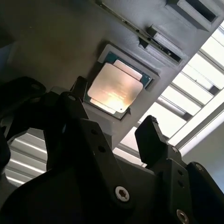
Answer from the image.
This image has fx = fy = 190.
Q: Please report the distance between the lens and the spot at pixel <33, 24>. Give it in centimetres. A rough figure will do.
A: It's about 15 centimetres away.
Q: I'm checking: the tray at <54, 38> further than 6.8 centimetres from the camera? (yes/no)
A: yes
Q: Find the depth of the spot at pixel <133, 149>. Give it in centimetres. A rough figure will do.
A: Looks like 24 centimetres.
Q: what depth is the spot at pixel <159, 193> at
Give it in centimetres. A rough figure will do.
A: It's 8 centimetres away.
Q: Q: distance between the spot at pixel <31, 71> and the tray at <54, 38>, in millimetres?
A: Approximately 40 millimetres.
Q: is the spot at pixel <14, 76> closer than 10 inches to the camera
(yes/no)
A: yes
